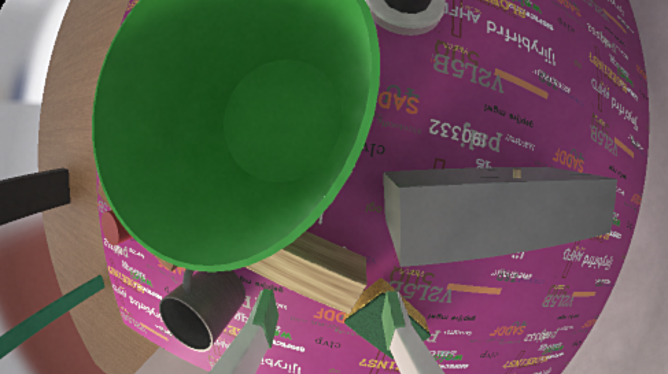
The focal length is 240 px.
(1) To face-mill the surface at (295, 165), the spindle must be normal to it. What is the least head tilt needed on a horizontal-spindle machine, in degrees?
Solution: 90°
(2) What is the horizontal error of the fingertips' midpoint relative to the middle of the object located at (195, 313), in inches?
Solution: 8 inches
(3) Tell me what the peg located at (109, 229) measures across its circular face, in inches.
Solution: 2 inches
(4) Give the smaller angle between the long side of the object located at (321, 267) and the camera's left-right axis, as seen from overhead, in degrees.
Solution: 23°
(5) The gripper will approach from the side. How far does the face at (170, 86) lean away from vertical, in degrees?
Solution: 7°
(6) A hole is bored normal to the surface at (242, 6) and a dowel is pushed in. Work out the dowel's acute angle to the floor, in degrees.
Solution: 6°
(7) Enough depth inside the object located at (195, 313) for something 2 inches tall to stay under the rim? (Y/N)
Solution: Y
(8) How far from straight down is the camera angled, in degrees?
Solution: 10°
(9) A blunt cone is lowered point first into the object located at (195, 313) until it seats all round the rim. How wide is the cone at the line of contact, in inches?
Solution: 3 inches
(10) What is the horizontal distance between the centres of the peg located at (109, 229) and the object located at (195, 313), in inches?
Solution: 7 inches
